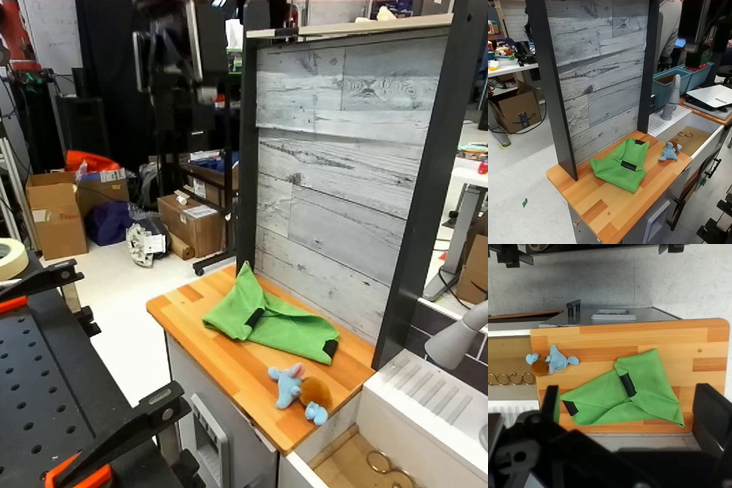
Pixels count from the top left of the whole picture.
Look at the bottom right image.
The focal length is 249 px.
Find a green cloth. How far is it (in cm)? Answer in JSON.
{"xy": [651, 376], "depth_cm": 51.2}
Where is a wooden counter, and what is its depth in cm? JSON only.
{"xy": [686, 334], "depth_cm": 50.2}
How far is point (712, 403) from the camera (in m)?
0.139
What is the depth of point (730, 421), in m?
0.124
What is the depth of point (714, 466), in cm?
7.8
